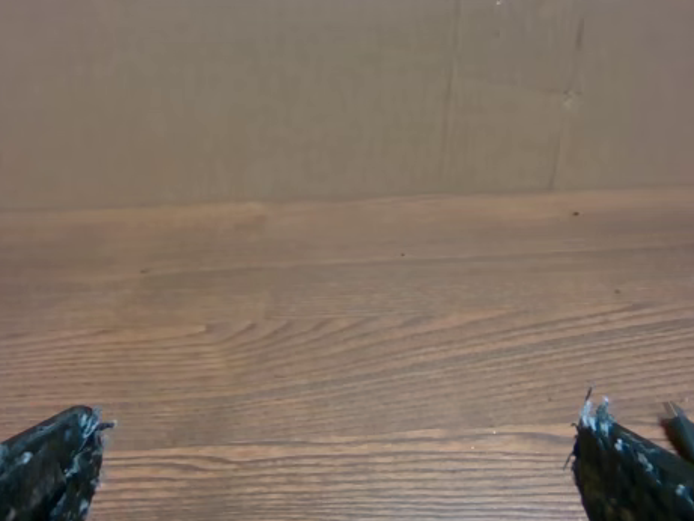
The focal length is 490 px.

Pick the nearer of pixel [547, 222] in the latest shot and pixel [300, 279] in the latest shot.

Pixel [300, 279] in the latest shot

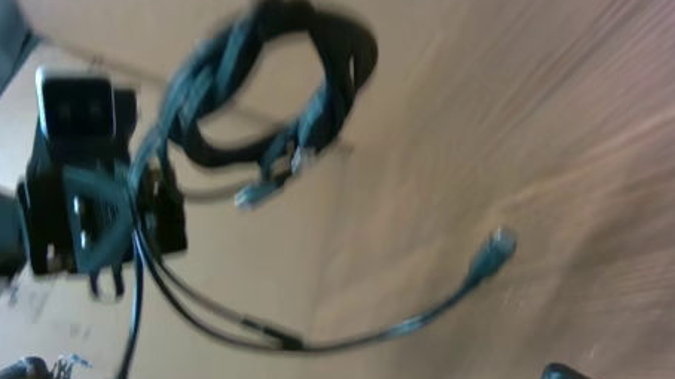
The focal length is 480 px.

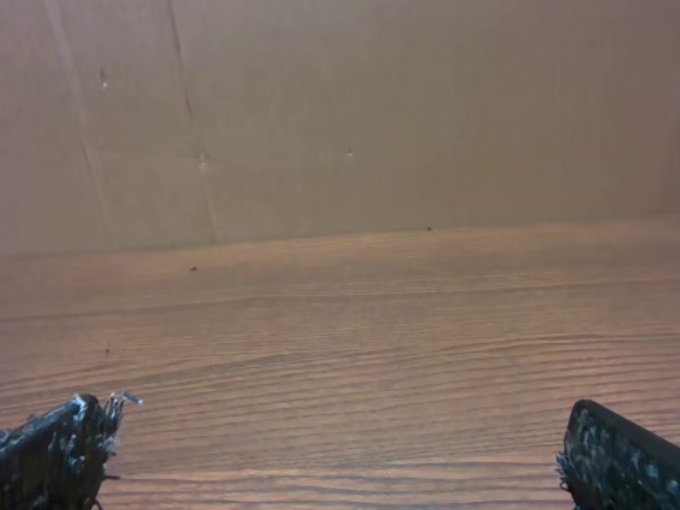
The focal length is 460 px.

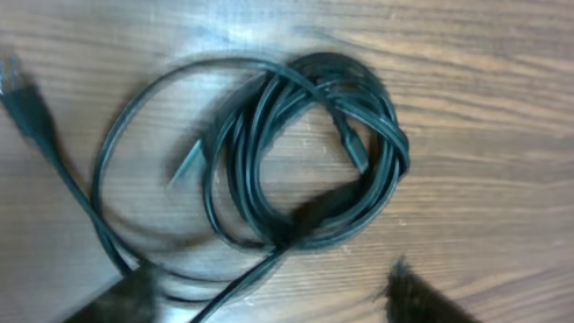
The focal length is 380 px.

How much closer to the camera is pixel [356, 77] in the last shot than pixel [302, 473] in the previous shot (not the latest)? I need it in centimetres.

8.1 centimeters

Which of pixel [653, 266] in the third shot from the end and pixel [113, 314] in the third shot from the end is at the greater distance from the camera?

Pixel [113, 314] in the third shot from the end

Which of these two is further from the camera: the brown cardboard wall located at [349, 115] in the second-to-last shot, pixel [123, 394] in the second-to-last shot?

The brown cardboard wall located at [349, 115] in the second-to-last shot

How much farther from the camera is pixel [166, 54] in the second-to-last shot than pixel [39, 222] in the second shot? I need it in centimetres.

26.1 centimeters

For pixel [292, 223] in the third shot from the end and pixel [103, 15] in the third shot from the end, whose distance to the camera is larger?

Pixel [292, 223] in the third shot from the end

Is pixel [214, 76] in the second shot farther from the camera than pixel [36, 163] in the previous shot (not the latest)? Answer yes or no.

No

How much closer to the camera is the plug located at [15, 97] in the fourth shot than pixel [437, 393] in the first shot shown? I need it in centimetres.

16.2 centimeters

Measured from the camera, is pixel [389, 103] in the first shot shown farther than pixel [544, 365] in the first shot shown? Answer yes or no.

Yes

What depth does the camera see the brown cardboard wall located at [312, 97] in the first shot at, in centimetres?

56.7 centimeters

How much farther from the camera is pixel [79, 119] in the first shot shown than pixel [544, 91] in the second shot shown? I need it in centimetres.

14.9 centimeters

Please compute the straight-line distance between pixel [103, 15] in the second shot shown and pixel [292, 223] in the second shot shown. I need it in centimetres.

56.7 centimeters

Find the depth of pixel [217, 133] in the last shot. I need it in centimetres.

20.0 centimeters

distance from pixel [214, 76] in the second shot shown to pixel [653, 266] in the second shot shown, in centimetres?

23.9 centimeters

